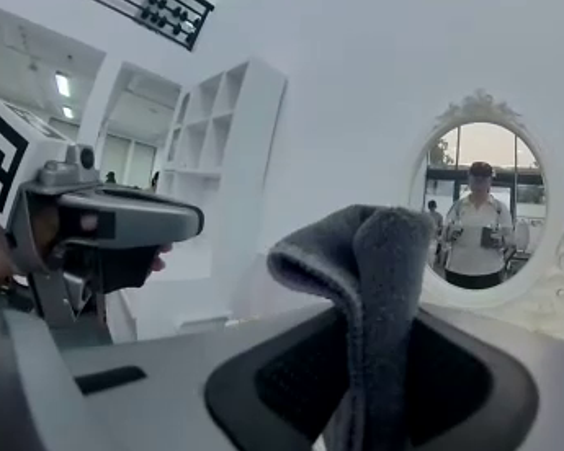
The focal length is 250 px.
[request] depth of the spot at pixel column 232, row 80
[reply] The distance from the camera to the spot at pixel column 232, row 80 is 135.6cm.
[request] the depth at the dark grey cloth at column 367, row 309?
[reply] The dark grey cloth at column 367, row 309 lies at roughly 8.9cm from the camera.
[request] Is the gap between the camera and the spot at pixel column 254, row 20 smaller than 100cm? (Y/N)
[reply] N
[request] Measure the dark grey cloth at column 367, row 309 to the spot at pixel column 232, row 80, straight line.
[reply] The real-world distance between the dark grey cloth at column 367, row 309 and the spot at pixel column 232, row 80 is approximately 157.2cm.
